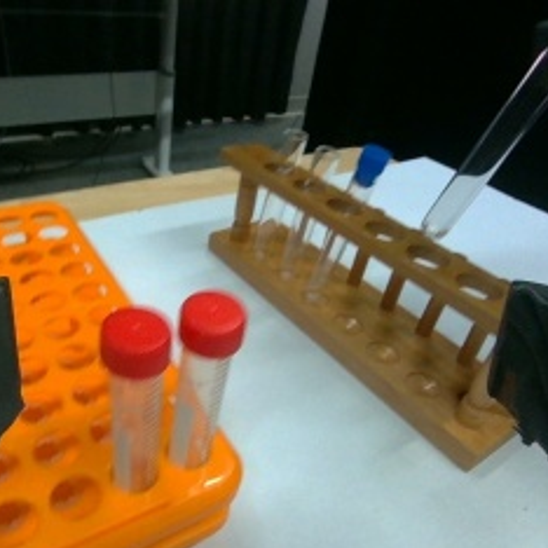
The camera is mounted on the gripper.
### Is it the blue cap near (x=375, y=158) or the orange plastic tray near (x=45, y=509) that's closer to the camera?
orange plastic tray

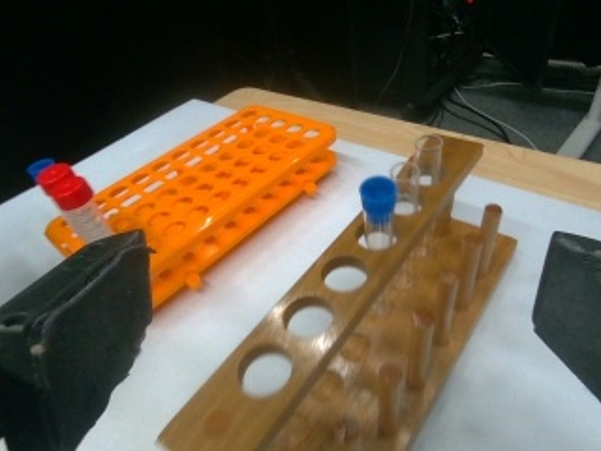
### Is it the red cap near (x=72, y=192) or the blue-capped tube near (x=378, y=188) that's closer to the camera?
blue-capped tube

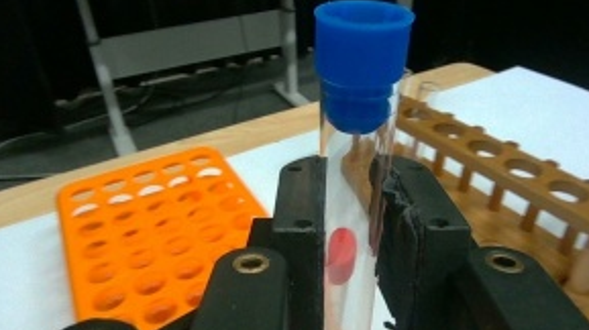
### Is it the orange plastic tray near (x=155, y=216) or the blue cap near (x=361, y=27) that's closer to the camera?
blue cap

